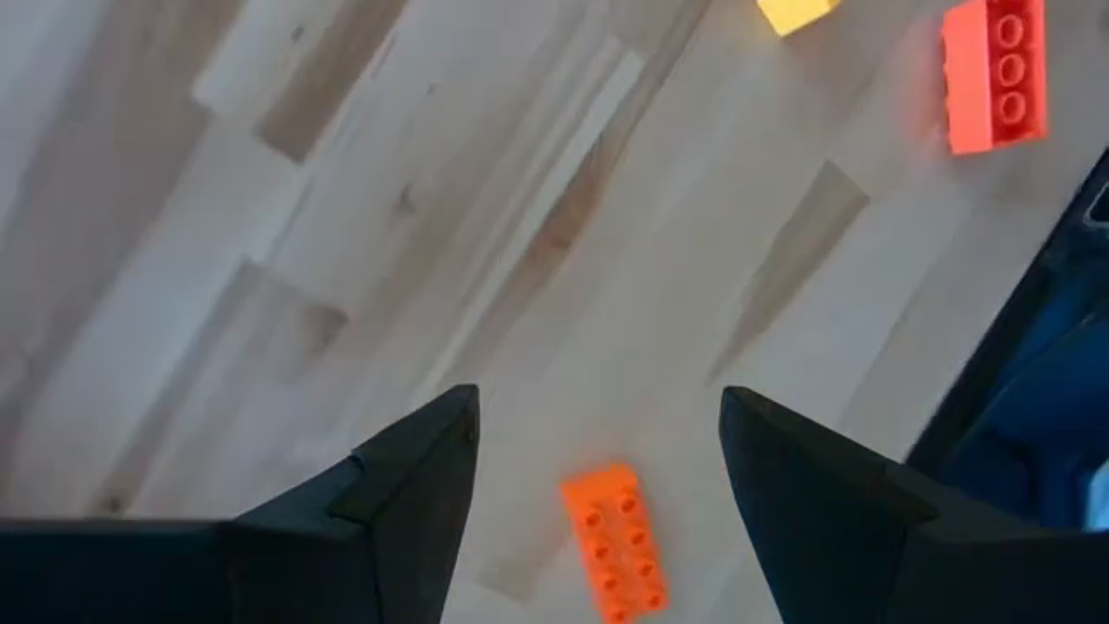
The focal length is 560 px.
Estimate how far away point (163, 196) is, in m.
0.20
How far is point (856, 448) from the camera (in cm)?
8.1
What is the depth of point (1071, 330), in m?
0.29
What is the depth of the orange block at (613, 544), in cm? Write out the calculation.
Physical size: about 3.2 cm
Opposite edges: (580, 555), (650, 534)
Size in the image = sqrt((650 - 580)^2 + (555 - 534)^2) = 73 px
Distance = focal length * physical size / size in the image = 560 * 3.2 / 73 = 24.5 cm
